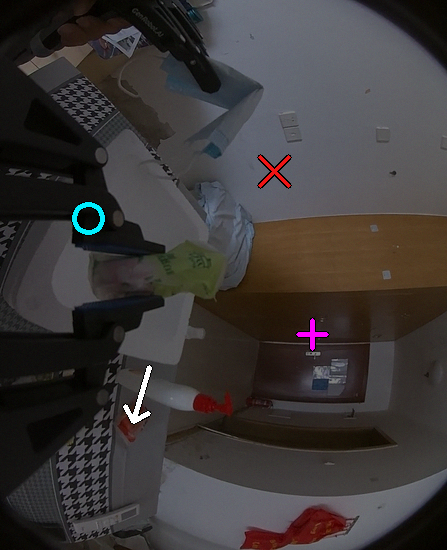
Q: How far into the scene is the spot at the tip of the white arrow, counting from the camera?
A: 29.2 cm.
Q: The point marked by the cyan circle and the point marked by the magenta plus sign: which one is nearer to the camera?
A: The point marked by the cyan circle.
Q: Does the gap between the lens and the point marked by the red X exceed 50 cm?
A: Yep.
